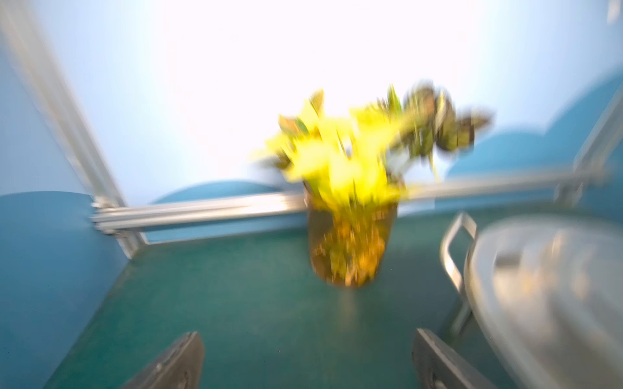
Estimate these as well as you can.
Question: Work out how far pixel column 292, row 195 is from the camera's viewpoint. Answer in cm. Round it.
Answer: It's roughly 45 centimetres from the lens.

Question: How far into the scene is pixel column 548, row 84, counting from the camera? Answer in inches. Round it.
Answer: It's about 18 inches away.

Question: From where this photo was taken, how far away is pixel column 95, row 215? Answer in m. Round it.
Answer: Close to 0.40 metres.

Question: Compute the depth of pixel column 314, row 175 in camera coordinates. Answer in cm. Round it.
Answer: The depth is 28 centimetres.

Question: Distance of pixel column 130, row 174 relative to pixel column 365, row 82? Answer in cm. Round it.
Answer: roughly 47 centimetres

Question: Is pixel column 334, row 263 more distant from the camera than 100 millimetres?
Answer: Yes.

